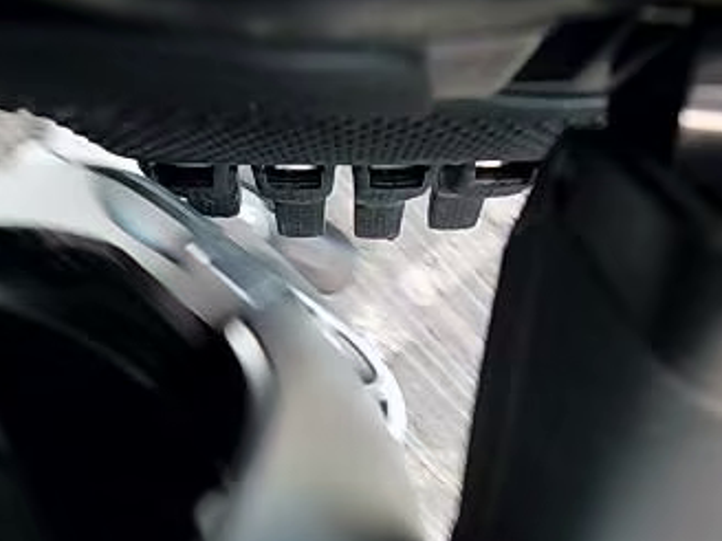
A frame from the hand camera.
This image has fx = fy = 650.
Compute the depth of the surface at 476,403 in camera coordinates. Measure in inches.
2.7in
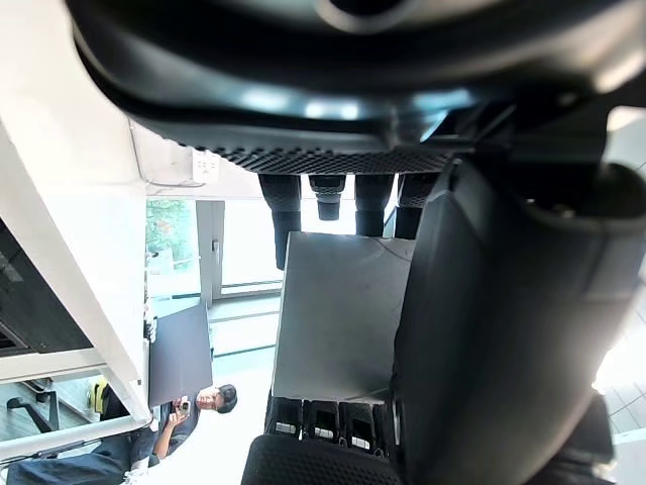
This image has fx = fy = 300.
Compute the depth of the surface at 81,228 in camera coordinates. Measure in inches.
14.5in
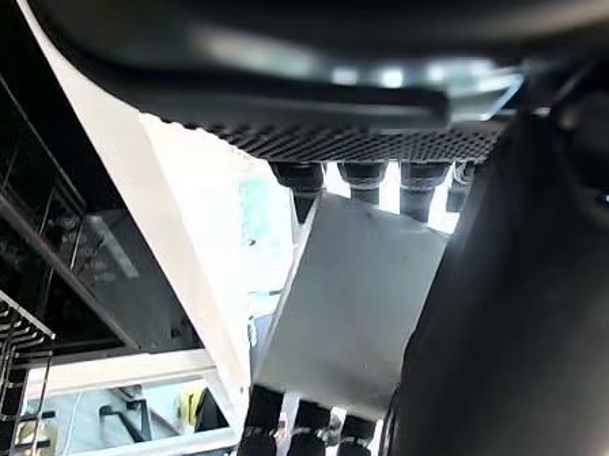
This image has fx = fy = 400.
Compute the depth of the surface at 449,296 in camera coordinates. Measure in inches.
2.3in
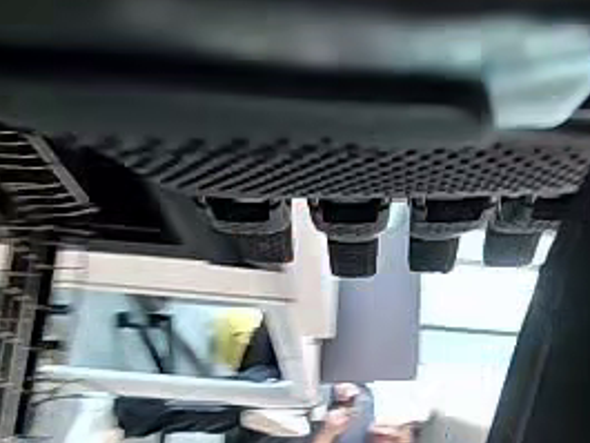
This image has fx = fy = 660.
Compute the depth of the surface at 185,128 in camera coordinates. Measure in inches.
2.4in
